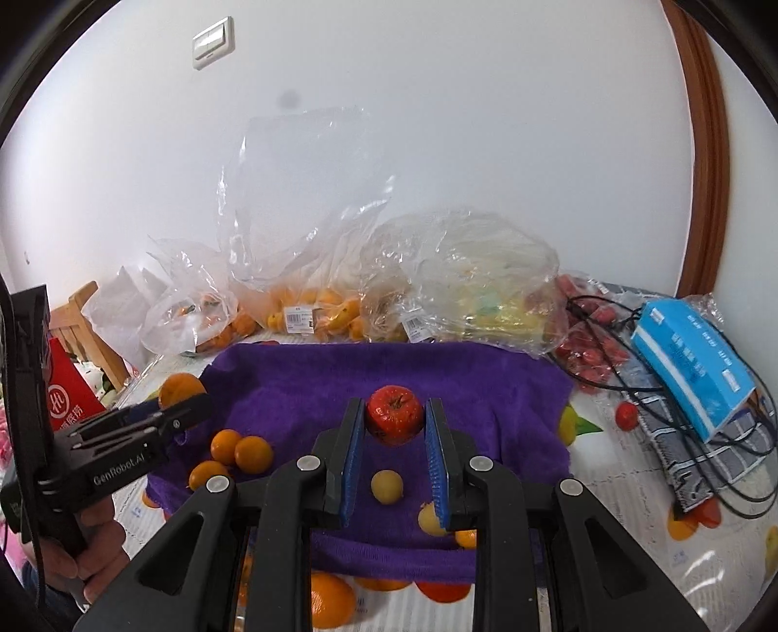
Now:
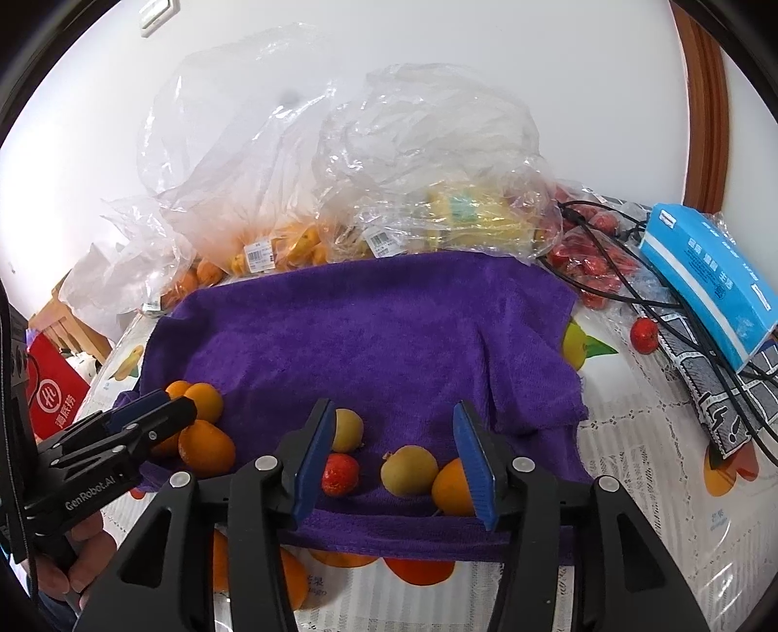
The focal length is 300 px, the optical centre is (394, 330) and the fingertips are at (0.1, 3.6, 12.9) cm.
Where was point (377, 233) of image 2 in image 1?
[411, 318]
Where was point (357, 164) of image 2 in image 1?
[402, 261]
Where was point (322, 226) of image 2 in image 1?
[366, 307]
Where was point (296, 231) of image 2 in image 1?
[337, 304]
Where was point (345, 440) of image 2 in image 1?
[390, 494]
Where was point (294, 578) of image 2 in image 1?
[342, 598]
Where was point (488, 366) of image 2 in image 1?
[500, 441]
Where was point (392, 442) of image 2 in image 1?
[425, 496]
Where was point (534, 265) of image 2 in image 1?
[542, 359]
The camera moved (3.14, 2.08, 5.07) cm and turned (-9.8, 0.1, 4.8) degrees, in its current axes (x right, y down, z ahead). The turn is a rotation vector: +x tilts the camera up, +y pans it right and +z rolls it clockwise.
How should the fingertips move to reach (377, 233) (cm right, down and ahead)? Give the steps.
Match in image 1: (411, 318)
Lens distortion: small
With the camera's turn undone = (411, 318) rotated by (9.8, -0.1, -4.8) degrees = (408, 264)
Shift in x = 408 - 377 = 31 px
Pixels from centre = 408 - 394 = 14 px
Depth = (focal length * move right - pixels from centre * move ahead) / shift = (300 * 3.14 - 14 * 5.07) / 31 = (942 - 70.98) / 31 = 871.02 / 31 = 28.1 cm
Right of the camera ≈ -1.7 cm
Down from the camera ≈ -9.5 cm
Offset = (right, down, depth) - fingertips = (-1.7, -9.5, 28.1) - (0.1, 3.6, 12.9) = (-1.8, -13.1, 15.2) cm
Between the fingers? no
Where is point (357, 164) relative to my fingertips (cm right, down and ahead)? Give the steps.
Match in image 1: (402, 261)
Lens distortion: too large to triangulate
Depth ≈ 21.2 cm
Right of the camera ≈ -3.0 cm
Down from the camera ≈ -13.3 cm
Offset = (right, down, depth) - fingertips = (-3.0, -13.3, 21.2) - (0.1, 3.6, 12.9) = (-3.1, -16.9, 8.3) cm
Between the fingers? no
